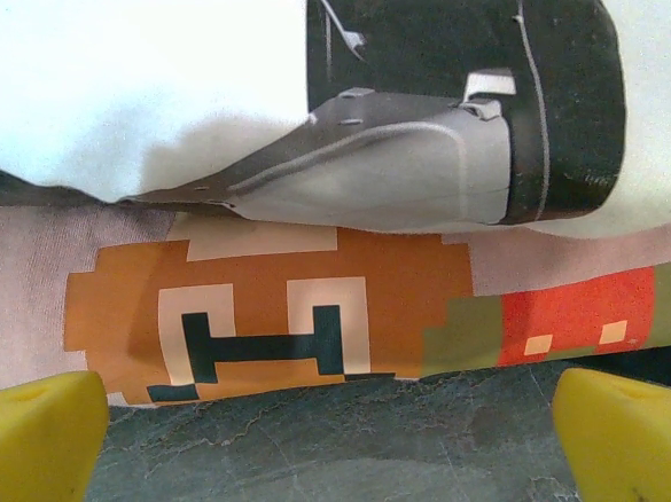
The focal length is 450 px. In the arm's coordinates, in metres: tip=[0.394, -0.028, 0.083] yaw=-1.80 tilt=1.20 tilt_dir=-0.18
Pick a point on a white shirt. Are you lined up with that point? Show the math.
White shirt: pixel (129, 55)
Where the gripper would land if lowered vertically: (356, 475)
Offset right in the image ≈ -0.036 m
Offset up in the image ≈ 0.051 m
Image right, in the arm's axes = (cos(yaw), sin(yaw)) = (cos(-1.80), sin(-1.80)) = (-0.227, -0.974)
Image up, in the arm's axes = (-sin(yaw), cos(yaw)) = (0.974, -0.227)
Move = offset right × image right + offset up × image up = -0.036 × (-0.227, -0.974) + 0.051 × (0.974, -0.227) = (0.058, 0.023) m
Target = tip + move = (0.394, -0.028) + (0.058, 0.023) = (0.452, -0.005) m
Length of the move = √(0.058² + 0.023²) = 0.062 m
Lined up (within 0.02 m)? 0.062 ≥ 0.02, so no
